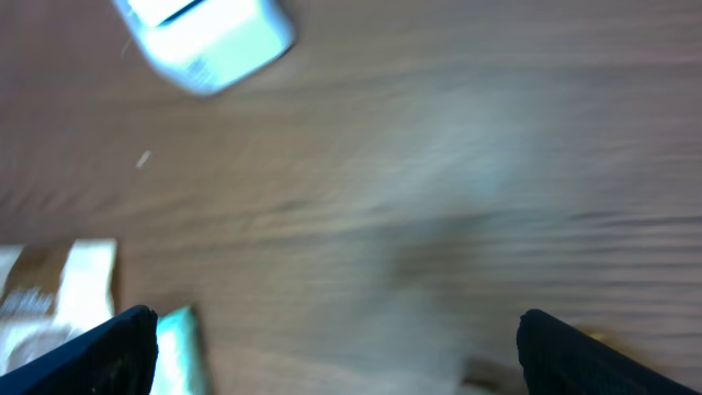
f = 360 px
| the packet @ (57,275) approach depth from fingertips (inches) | 7.1 |
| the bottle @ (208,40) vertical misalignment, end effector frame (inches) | 2.7 up |
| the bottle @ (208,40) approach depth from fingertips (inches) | 7.5 |
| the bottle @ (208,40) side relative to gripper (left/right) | left |
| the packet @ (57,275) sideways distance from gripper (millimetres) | 259 left |
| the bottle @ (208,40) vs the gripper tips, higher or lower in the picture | higher |
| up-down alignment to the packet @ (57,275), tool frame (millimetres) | 124 down |
